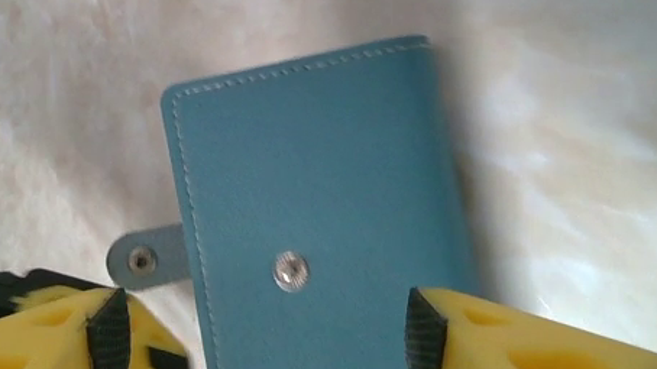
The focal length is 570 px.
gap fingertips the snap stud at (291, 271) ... 5cm
